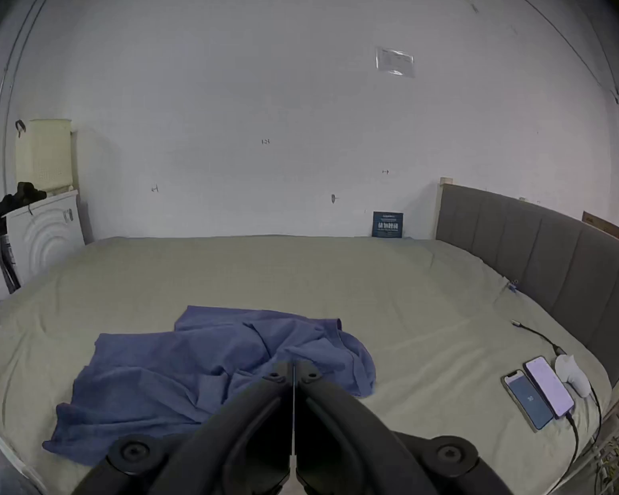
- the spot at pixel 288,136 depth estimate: 1020 millimeters
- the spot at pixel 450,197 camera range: 995 millimeters
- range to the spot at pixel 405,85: 947 millimeters
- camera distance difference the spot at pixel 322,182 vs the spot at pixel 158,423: 905 millimeters
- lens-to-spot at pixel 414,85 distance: 945 millimeters
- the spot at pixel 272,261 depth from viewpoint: 787 millimeters
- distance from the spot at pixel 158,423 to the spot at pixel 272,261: 622 millimeters
